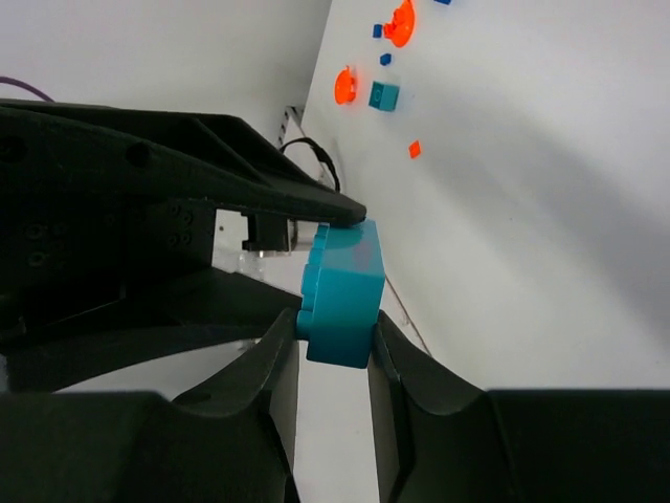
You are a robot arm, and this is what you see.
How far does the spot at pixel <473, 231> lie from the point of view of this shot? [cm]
41.5 centimetres.
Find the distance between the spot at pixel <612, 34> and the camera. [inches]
11.3 inches.
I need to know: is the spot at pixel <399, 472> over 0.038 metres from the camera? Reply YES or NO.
YES.
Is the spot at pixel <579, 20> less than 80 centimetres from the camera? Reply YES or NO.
YES.
